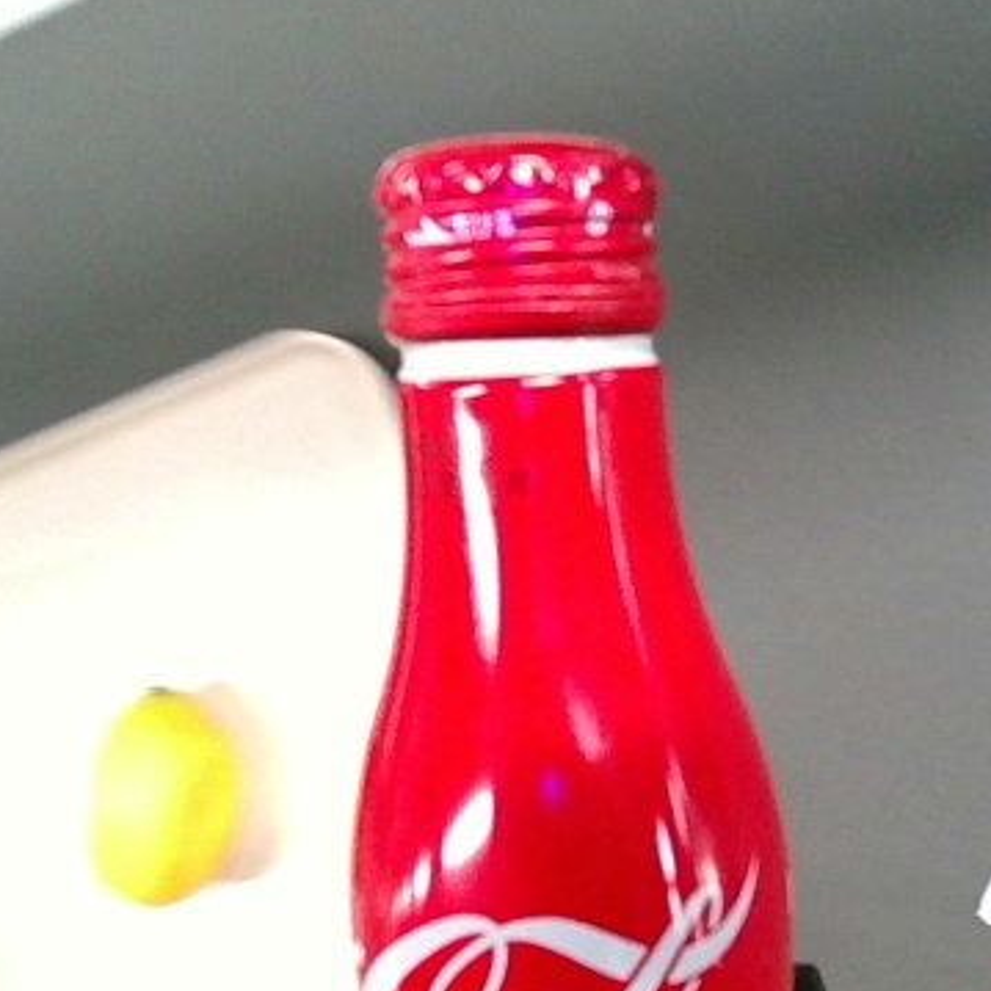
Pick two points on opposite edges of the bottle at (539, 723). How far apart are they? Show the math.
Actual span: about 3.8 cm
Edges: (376, 723), (749, 723)
Apparent span = 749 - 376 = 373 px
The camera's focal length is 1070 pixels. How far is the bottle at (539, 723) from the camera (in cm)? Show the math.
Depth = focal length * actual span / apparent span = 1070 * 3.8 / 373 = 10.9 cm
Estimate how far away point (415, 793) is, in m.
0.105
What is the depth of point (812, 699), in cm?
37.9
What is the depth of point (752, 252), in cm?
35.9
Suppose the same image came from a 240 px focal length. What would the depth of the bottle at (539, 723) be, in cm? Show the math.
Depth = focal length * actual span / apparent span = 240 * 3.8 / 373 = 2.4 cm
